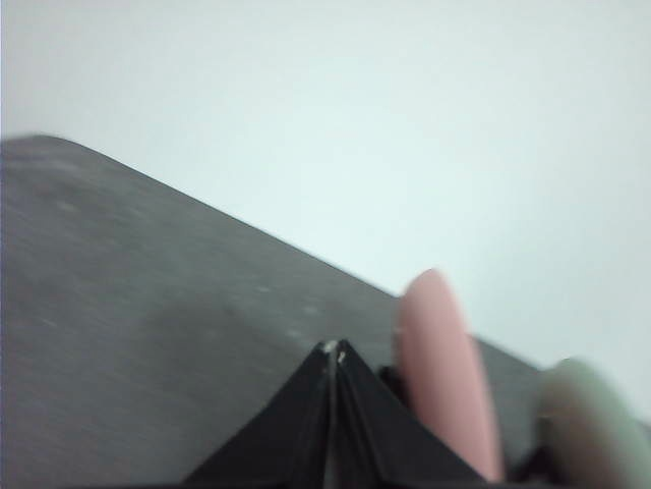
the surface at <255, 436> ↔ the surface at <118, 120> distance (mm):
721
pixel of the pink plate:
<442, 372>
the green plate observed depth (mm):
306
distance from the surface at <383, 468> to the surface at <608, 119> (mm):
750
